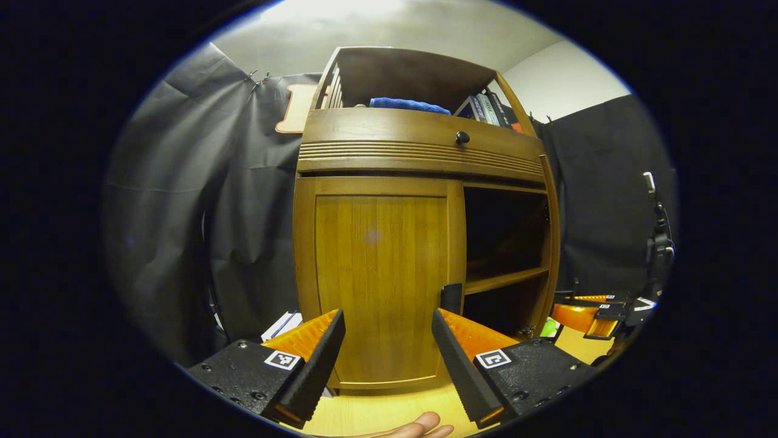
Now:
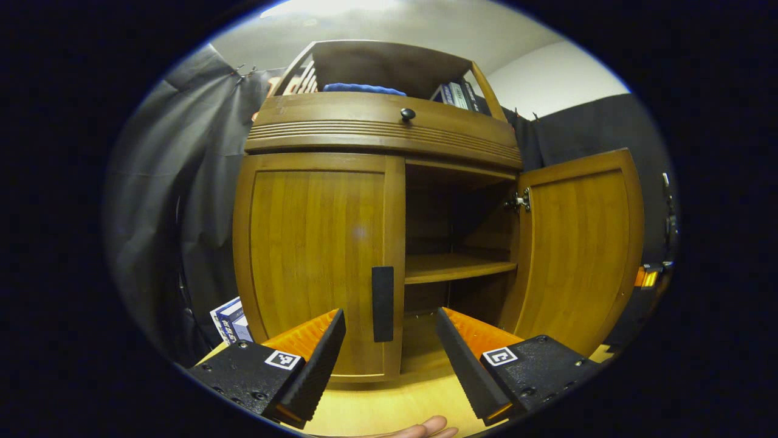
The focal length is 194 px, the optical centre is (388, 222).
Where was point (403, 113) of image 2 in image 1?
[458, 136]
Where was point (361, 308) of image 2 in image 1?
[426, 320]
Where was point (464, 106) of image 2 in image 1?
[495, 119]
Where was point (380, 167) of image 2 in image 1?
[442, 191]
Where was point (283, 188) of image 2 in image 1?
[349, 213]
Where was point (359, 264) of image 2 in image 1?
[427, 283]
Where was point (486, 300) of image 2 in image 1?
[518, 302]
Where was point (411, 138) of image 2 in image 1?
[466, 161]
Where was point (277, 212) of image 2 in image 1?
[345, 238]
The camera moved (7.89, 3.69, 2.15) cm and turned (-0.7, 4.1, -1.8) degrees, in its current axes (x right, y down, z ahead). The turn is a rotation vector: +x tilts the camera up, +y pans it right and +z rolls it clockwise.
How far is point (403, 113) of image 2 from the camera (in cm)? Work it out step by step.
Match in image 1: (458, 136)
Lens distortion: too large to triangulate
Depth ~ 27.2 cm
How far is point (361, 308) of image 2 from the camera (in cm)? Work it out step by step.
Match in image 1: (426, 320)
Lens distortion: too large to triangulate
Depth ~ 26.9 cm
